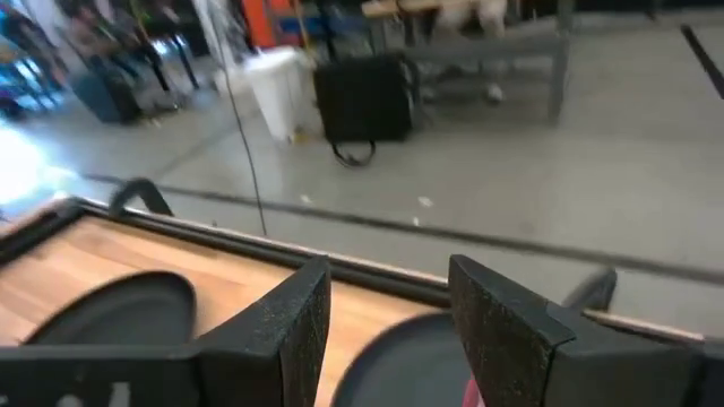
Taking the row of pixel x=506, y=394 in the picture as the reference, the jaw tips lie above it.
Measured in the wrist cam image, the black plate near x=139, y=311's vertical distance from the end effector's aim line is 21 centimeters down.
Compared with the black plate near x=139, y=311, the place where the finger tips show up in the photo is higher.
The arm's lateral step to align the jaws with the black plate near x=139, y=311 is 27 centimeters left.
